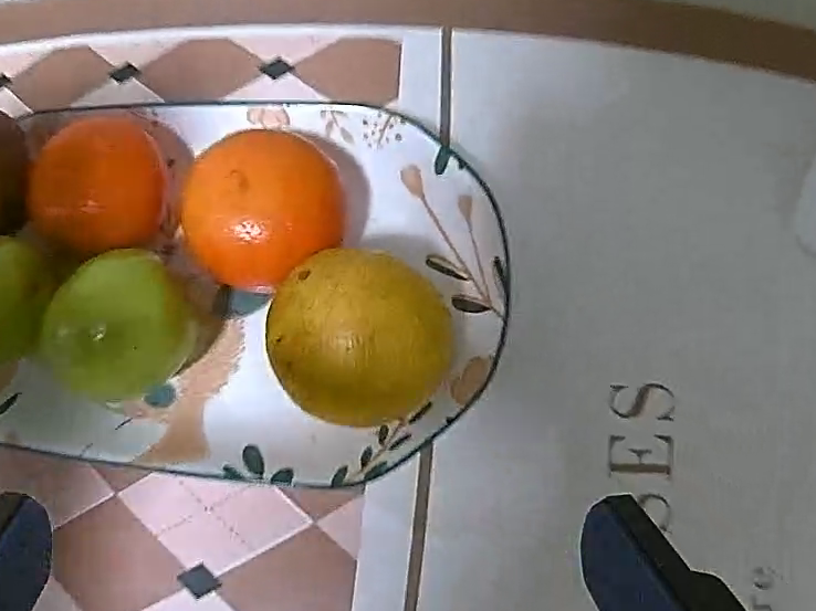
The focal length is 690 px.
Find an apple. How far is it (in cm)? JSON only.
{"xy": [118, 329], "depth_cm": 23.2}
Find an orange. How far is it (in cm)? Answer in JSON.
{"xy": [260, 200], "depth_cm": 23.9}
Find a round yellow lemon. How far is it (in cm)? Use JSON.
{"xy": [358, 334], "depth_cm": 21.0}
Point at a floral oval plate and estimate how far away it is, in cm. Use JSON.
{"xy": [222, 419], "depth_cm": 26.3}
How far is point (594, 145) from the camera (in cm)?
29.1
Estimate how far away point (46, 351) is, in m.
0.237
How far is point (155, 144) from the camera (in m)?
0.269
